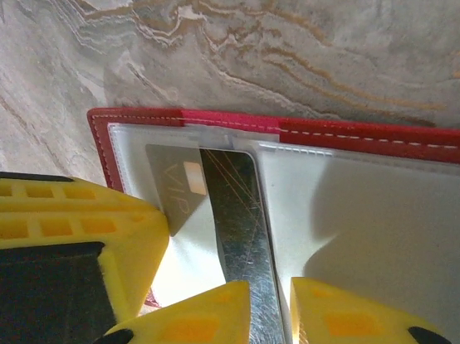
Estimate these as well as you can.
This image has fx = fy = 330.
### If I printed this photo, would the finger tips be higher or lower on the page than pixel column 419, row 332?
The finger tips are higher in the photo.

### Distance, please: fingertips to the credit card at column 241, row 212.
Distance is 0.025 m.

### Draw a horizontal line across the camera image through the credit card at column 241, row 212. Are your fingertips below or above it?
In the camera image, the fingertips are below the credit card at column 241, row 212.

